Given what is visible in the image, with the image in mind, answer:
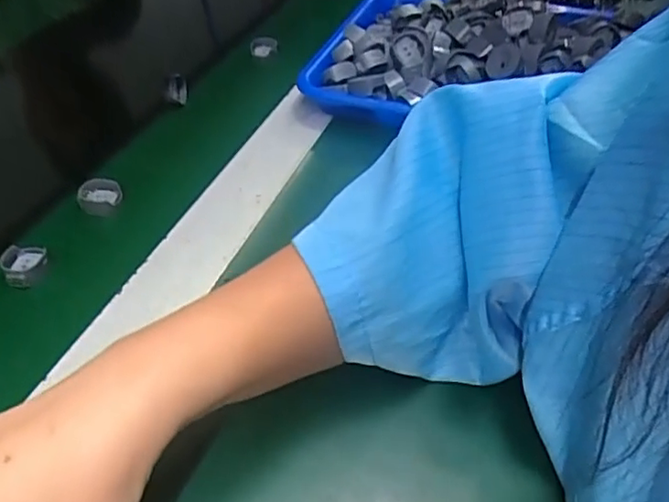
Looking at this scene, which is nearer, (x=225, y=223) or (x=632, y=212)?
(x=632, y=212)

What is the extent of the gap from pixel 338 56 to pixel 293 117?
0.230ft

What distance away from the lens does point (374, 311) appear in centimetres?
26.4

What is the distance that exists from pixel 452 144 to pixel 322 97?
0.20 meters

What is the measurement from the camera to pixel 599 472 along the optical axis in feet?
0.66

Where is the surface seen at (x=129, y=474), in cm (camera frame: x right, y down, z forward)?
(-6.8, 7.4, 19.8)

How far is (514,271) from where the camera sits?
0.825 ft

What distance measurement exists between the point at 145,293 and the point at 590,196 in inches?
9.41

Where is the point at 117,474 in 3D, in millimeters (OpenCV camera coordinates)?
(-71, 73, 195)

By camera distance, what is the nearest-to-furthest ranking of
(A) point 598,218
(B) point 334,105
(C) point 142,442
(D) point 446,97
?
(C) point 142,442 → (A) point 598,218 → (D) point 446,97 → (B) point 334,105

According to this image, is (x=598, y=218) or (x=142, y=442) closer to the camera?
(x=142, y=442)

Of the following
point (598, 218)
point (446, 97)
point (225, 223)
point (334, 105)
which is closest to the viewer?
point (598, 218)

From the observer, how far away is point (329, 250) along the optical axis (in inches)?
10.22

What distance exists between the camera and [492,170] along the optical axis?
0.843 feet

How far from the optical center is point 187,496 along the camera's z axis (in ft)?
0.86

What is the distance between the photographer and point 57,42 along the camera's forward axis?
1080 mm

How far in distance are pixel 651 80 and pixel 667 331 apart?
93 mm

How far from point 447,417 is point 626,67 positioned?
176 millimetres

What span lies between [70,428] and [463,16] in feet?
1.55

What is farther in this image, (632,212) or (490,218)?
(490,218)

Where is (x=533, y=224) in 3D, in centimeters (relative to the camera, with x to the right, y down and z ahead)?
(8.0, -1.1, 24.8)

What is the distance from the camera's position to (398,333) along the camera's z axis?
0.28 meters

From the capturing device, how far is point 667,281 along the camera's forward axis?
0.603ft
